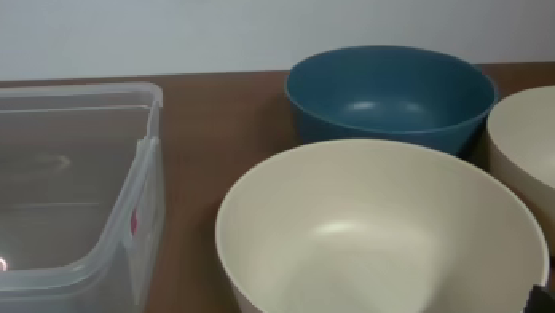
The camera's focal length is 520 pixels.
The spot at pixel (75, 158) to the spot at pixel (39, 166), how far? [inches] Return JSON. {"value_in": 1.2}
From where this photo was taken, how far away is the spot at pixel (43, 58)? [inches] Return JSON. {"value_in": 24.2}
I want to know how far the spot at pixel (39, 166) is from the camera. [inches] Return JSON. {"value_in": 14.9}
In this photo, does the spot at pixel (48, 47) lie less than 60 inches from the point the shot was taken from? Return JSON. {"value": true}
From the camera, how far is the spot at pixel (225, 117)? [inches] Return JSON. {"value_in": 21.1}
